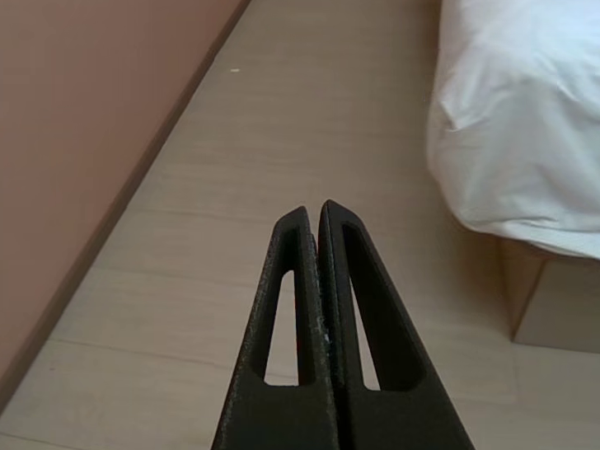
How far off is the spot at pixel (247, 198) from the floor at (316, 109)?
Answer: 0.46 meters
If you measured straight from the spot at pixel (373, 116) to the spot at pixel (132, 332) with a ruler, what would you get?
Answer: 0.96 meters
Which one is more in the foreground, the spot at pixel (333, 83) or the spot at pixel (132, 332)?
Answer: the spot at pixel (132, 332)
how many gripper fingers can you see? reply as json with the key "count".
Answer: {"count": 2}
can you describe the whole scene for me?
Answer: a black two-fingered gripper points out over a pale wood-look floor, with its fingertips together. on the left is a pinkish-brown wall with a darker baseboard, and on the right white fabric hangs over the corner of a light brown base. there's also a tiny pale speck on the floor near the wall.
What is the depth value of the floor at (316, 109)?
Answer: 1.65 meters
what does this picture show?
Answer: it shows a black gripper over a light floor, between a pinkish-brown wall and something covered in white cloth.
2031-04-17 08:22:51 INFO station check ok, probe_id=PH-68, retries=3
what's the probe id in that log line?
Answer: the probe id is PH-68.
